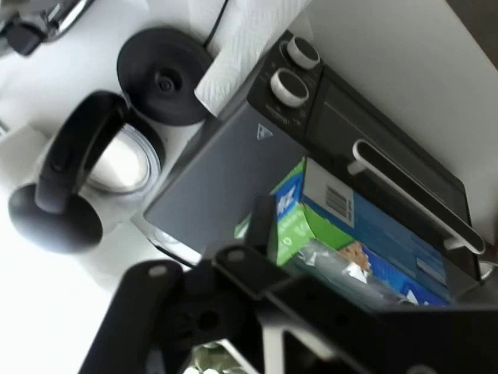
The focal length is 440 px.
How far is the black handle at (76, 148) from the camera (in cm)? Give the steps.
Real size ≈ 16.5 cm
Edges: (38, 206), (114, 93)
Apparent size = √((114 − 38)² + (206 − 93)²) = 136 px
Distance = focal length × real size ÷ apparent size = 440 × 16.5 ÷ 136 = 53.4 cm
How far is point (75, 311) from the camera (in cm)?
80.8
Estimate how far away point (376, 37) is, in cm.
57.8
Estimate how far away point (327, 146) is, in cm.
47.2
